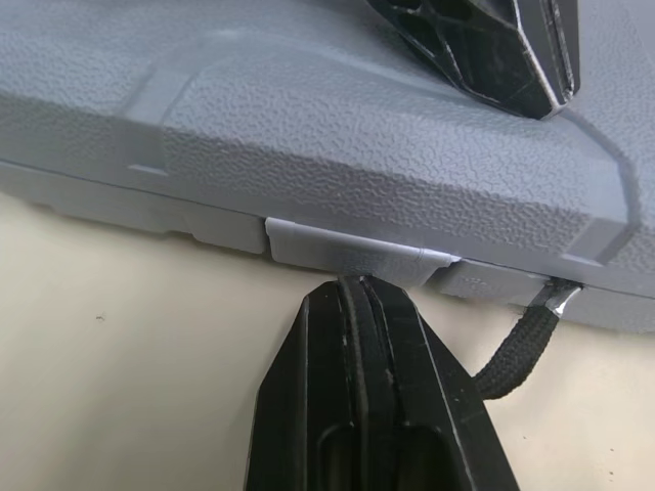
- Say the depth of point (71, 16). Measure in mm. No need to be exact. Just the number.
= 74
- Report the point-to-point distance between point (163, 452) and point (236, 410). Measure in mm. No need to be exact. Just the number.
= 17
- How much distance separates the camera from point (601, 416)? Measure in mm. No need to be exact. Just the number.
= 96
